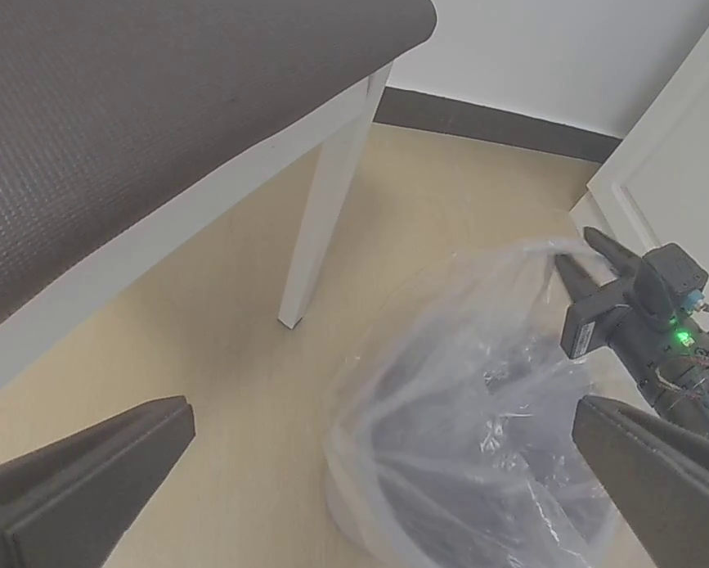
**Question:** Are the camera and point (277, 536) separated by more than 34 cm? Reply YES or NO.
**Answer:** YES.

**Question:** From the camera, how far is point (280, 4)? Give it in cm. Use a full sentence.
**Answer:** From the lens, point (280, 4) is about 15.3 cm away.

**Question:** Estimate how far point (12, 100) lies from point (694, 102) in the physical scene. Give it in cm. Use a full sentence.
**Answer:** A straight line from point (694, 102) to point (12, 100) would be 81.0 cm long.

